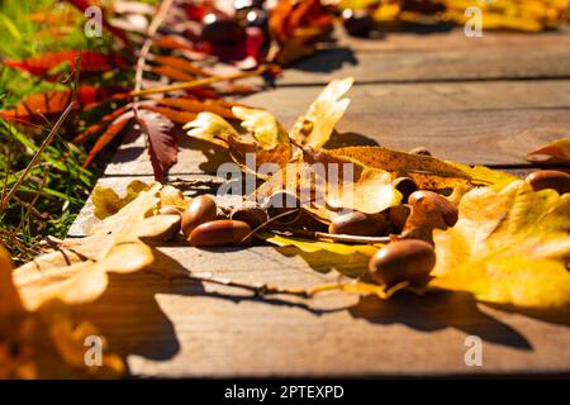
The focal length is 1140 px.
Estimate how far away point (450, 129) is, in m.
0.537
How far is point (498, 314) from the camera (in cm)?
36.7
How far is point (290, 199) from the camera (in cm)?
42.1
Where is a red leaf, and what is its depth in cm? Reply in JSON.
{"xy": [67, 57], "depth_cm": 58.2}
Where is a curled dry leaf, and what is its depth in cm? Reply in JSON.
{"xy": [332, 186], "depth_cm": 41.9}
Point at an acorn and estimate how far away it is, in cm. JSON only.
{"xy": [403, 263], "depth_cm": 37.0}
